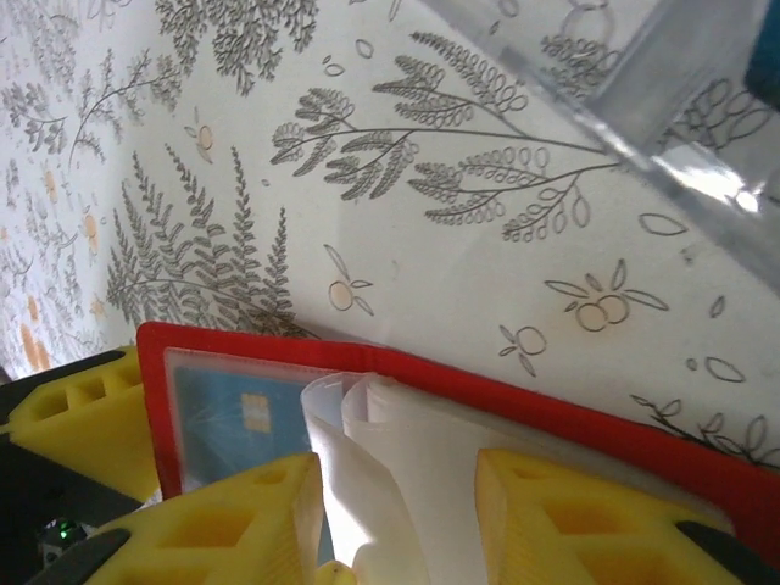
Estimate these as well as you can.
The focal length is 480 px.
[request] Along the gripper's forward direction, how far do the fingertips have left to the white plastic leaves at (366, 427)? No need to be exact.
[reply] 2cm or so.
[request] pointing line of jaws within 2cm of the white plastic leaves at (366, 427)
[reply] Yep.
